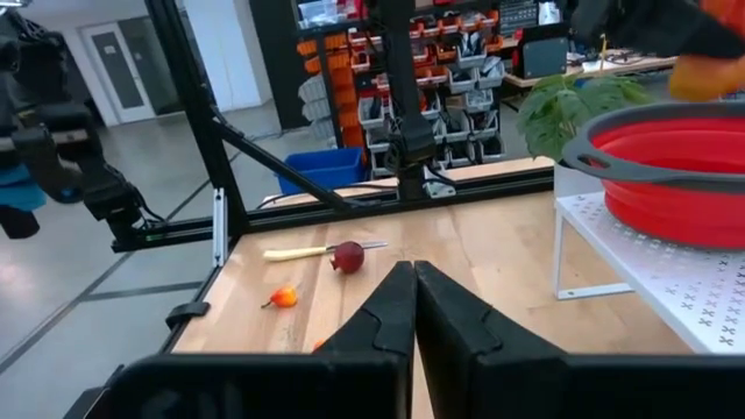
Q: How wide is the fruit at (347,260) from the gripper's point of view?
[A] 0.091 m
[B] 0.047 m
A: [B] 0.047 m
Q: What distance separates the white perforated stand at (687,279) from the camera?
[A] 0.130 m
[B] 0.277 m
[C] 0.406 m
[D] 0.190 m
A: [B] 0.277 m
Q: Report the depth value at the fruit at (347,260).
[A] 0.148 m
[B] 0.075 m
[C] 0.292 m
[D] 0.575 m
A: [D] 0.575 m
